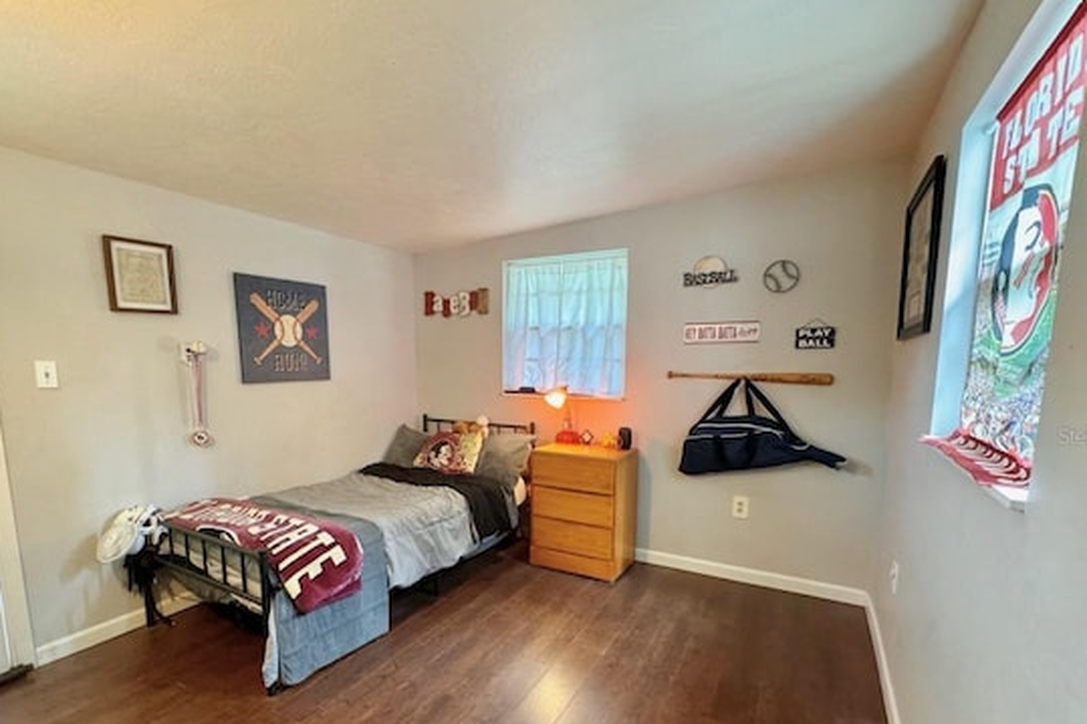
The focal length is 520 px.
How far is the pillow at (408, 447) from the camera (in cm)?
376.8
